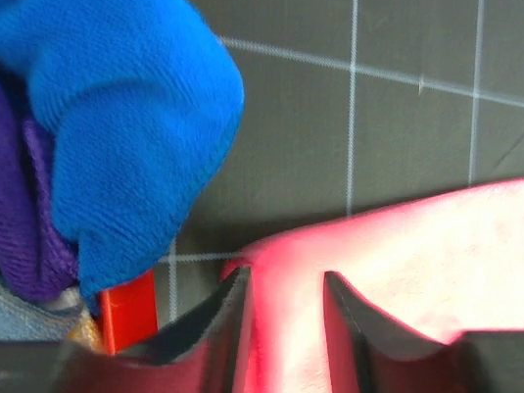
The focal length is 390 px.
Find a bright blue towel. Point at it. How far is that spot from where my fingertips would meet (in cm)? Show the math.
Where the fingertips would meet: at (287, 277), depth ≈ 14.9 cm
Bright blue towel: at (134, 85), depth ≈ 9.7 cm
Forward = object depth - fingertip depth = 9.7 - 14.9 = -5.2 cm
Right of the fingertips ≈ -3.8 cm
Down from the fingertips ≈ -5.5 cm
Distance = √(forward² + right² + down²) = √((-5.2)² + (-3.8)² + (-5.5)²) = 8.5 cm
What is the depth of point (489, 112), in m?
0.287
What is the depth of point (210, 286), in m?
0.199
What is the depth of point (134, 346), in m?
0.078
